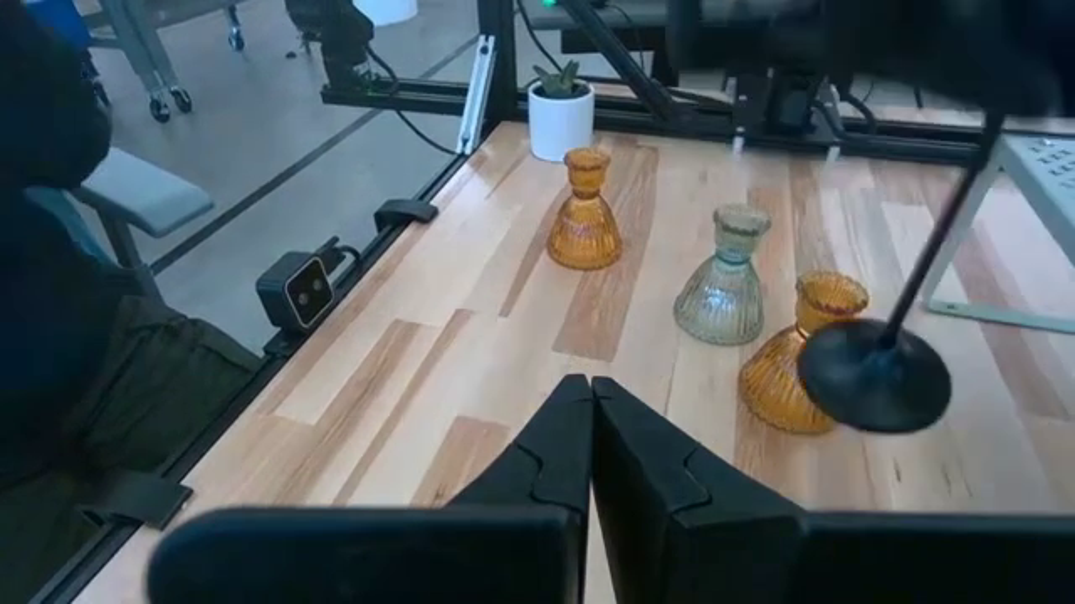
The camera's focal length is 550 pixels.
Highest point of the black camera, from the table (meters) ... 0.054
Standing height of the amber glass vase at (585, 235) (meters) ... 0.087
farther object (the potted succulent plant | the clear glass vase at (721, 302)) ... potted succulent plant
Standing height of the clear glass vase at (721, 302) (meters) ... 0.088
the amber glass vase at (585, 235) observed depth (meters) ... 0.469
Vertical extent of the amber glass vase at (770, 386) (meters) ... 0.089
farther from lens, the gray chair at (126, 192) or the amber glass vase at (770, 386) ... gray chair
